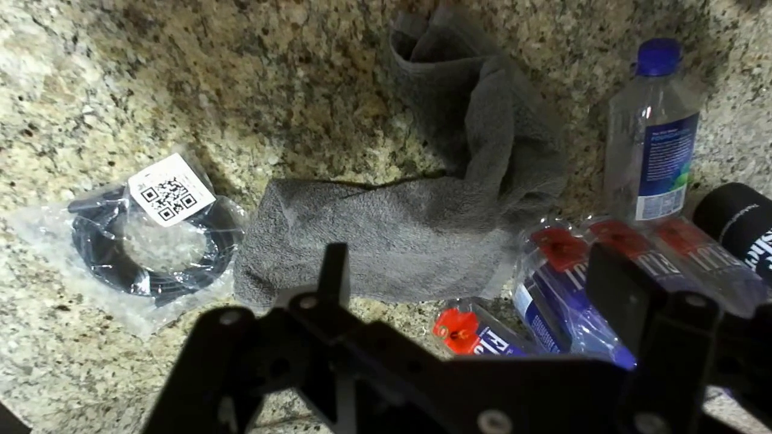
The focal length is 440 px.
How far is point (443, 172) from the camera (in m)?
0.444
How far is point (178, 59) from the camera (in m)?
0.344
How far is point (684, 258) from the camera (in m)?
0.429
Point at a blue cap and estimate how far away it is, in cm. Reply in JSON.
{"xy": [658, 59], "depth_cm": 40.2}
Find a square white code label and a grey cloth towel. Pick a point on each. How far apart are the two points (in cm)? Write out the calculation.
Square white code label: at (172, 188), depth ≈ 36.6 cm
Grey cloth towel: at (386, 240), depth ≈ 34.9 cm
Gap in the image plane ≈ 18.3 cm
Depth gap = 36.6 - 34.9 = 1.7 cm
Straight-line distance = sqrt(gap in the image plane^2 + depth gap^2) = sqrt(18.3^2 + 1.7^2) = 18.4 cm
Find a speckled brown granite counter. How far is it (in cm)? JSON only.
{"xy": [289, 96], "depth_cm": 37.5}
